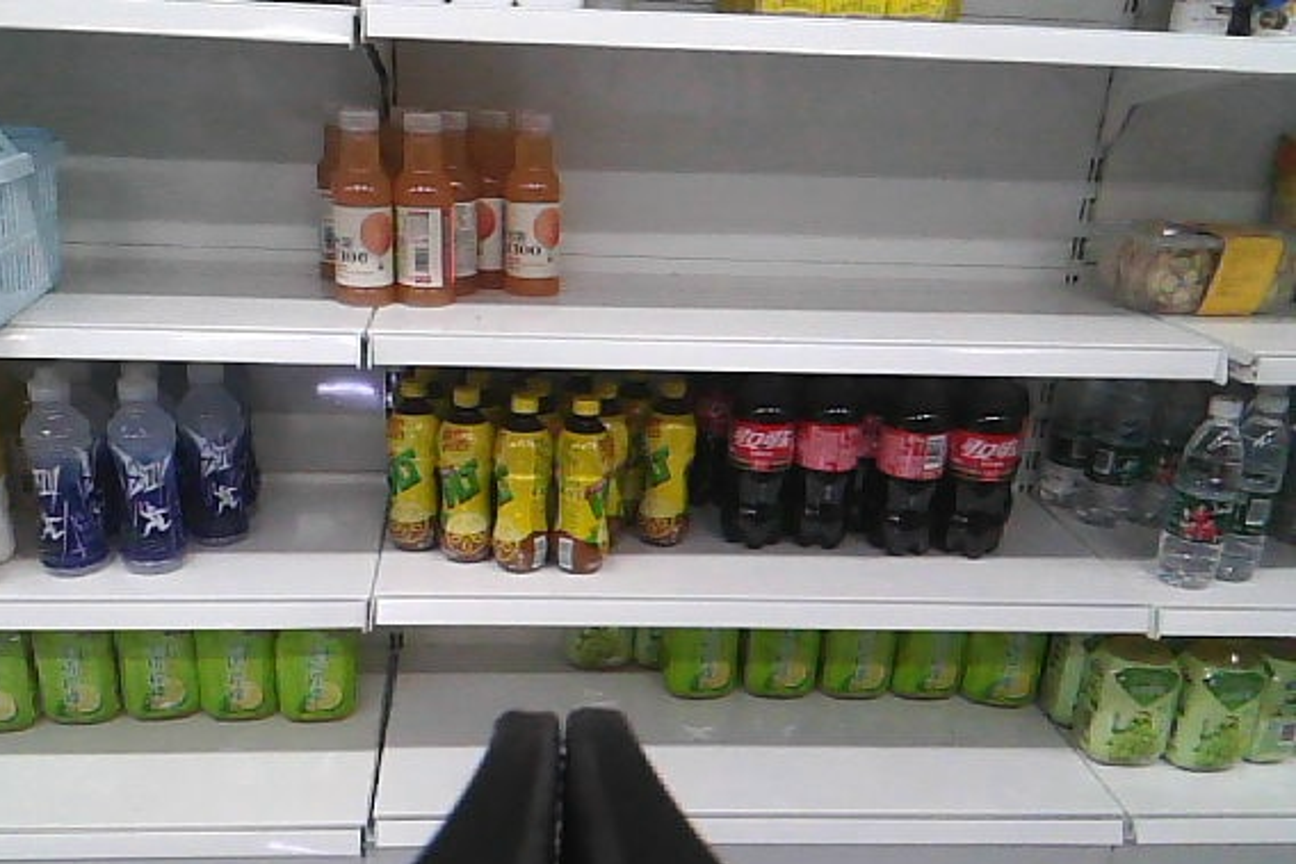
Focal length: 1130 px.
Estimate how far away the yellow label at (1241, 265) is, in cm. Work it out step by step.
True size ~ 8.3 cm
Endpoints: (1239, 314), (1243, 229)
Size in the image = sqrt((1243 - 1239)**2 + (314 - 229)**2) = 85 px
Distance from the camera = focal length * true size / size in the image = 1130 * 8.3 / 85 = 110.3 cm
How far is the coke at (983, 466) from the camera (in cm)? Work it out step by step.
True size ~ 7.3 cm
Endpoints: (947, 459), (1014, 473)
Size in the image = sqrt((1014 - 947)**2 + (473 - 459)**2) = 68 px
Distance from the camera = focal length * true size / size in the image = 1130 * 7.3 / 68 = 121.3 cm
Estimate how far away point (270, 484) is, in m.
1.534
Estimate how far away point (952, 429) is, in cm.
114.6
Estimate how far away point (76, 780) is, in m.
1.349
